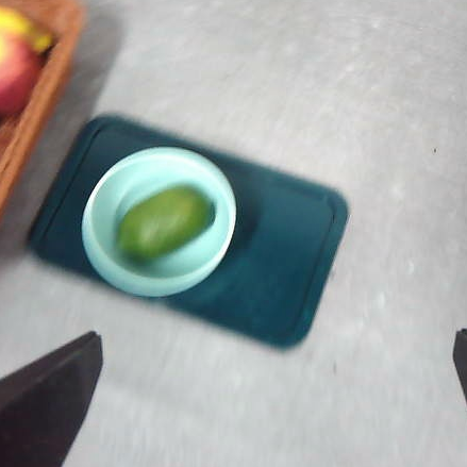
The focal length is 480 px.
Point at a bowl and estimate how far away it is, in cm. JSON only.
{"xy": [139, 176], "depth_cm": 41.0}
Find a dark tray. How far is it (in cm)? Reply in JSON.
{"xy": [263, 293], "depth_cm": 43.9}
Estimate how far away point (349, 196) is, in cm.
47.3
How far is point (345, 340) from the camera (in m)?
0.437
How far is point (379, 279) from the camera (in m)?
0.453
